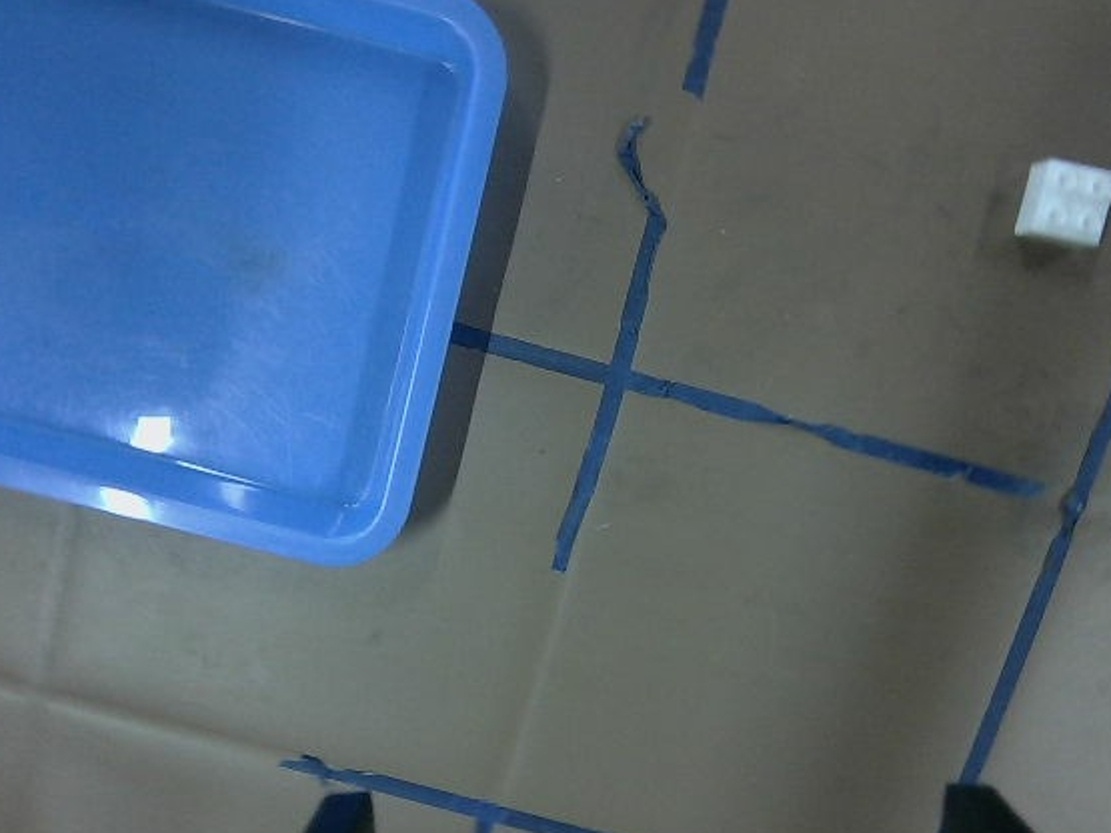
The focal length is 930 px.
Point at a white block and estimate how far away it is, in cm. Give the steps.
Location: (1067, 199)
Edge pixels: (1026, 195), (1108, 212)
Span in the image = √((1108 − 1026)² + (212 − 195)²) = 84 px
Physical span ≈ 3.6 cm
Distance = focal length × physical span / span in the image = 930 × 3.6 / 84 = 39.9 cm
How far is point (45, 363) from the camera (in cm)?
45.7
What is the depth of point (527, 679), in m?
0.484
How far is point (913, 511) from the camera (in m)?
0.465
